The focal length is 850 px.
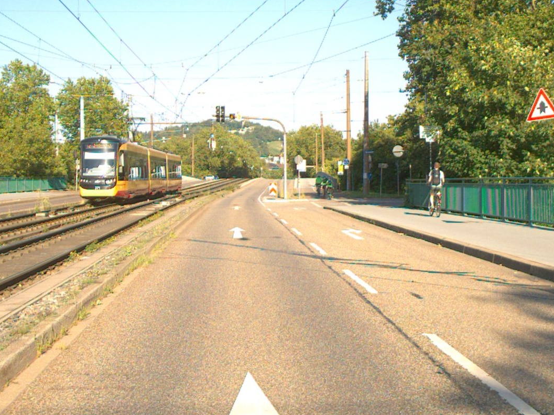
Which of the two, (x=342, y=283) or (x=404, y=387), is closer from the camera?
(x=404, y=387)

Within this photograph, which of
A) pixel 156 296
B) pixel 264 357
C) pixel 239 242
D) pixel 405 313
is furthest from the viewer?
pixel 239 242

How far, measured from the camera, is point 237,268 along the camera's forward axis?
14.4 metres

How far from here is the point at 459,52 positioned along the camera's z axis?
114 feet

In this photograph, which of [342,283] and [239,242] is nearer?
[342,283]

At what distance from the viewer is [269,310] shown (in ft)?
32.6

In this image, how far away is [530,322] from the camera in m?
9.32

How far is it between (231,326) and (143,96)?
36.7 meters

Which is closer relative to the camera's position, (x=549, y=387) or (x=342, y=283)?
(x=549, y=387)

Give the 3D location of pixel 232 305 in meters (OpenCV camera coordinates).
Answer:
(-0.54, 1.13, 10.24)

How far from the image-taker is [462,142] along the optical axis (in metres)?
33.6

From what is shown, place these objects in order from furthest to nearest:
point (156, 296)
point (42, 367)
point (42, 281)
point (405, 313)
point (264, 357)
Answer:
1. point (42, 281)
2. point (156, 296)
3. point (405, 313)
4. point (264, 357)
5. point (42, 367)

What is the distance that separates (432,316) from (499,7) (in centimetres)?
3372

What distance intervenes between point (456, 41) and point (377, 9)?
1554 centimetres

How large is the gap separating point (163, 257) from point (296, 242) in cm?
454

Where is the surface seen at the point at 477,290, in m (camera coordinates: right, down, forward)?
(2.81, 1.10, 11.96)

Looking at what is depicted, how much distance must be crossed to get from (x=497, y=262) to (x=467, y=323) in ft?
23.0

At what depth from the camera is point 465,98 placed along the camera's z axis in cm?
3285

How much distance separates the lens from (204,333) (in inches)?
333

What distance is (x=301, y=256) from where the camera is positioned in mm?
16954

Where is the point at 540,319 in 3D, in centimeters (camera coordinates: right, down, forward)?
(294, 119, 961)

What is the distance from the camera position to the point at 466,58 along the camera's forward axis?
34.5 meters

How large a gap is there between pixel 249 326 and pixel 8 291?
420 centimetres
